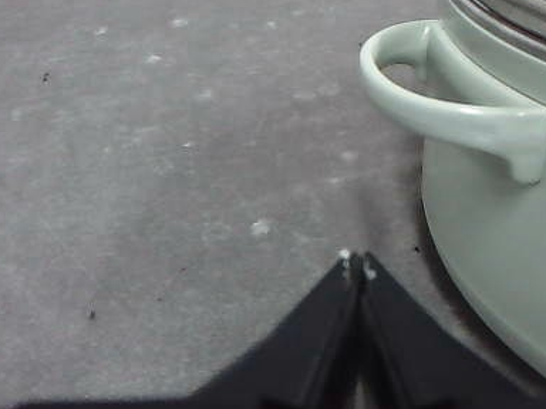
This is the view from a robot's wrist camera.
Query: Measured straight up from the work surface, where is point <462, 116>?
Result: 4.6 inches
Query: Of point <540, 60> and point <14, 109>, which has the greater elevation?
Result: point <540, 60>
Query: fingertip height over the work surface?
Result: 4.6 inches
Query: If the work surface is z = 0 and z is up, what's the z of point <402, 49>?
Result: 4.4 inches
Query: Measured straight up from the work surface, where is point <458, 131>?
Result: 4.4 inches
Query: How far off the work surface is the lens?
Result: 8.4 inches
